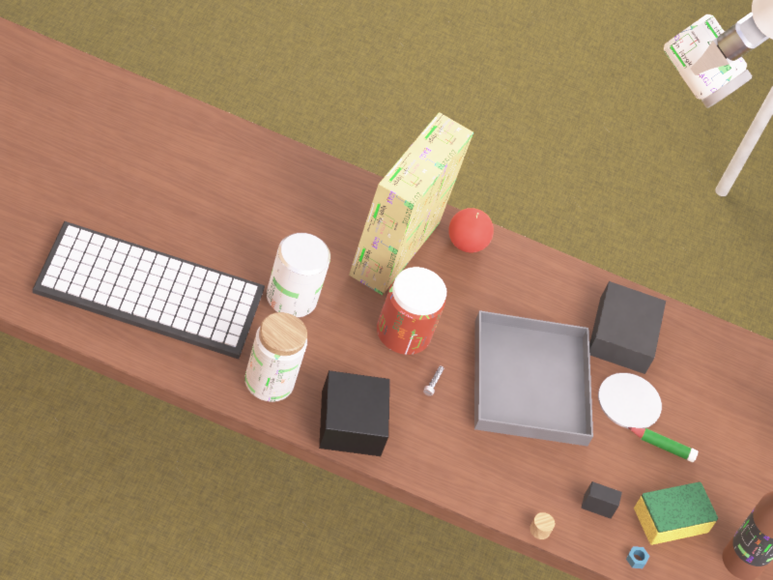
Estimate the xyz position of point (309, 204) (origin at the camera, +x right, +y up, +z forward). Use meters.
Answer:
(-0.115, 0.128, 2.701)

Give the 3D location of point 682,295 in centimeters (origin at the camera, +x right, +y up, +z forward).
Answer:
(61.1, -1.1, 371.1)

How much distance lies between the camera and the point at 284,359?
239.1cm

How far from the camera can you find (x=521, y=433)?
2.52m

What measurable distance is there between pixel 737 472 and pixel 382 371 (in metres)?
0.53

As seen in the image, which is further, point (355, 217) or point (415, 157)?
point (355, 217)

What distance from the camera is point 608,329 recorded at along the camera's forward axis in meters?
2.62

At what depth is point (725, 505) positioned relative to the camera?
2535mm

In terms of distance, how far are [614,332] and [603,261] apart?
111.2 centimetres

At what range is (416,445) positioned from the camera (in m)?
2.48

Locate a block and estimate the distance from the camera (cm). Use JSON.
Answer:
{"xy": [601, 500], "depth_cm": 245.1}

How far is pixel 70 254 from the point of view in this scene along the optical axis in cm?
253.1

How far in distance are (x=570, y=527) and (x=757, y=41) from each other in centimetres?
70.1

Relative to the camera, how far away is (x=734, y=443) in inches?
102.49

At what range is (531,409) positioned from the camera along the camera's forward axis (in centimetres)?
255.9

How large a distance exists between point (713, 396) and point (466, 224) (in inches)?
17.45

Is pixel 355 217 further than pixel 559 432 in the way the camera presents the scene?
Yes

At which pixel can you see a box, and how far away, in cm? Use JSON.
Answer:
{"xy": [410, 203], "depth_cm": 246.5}
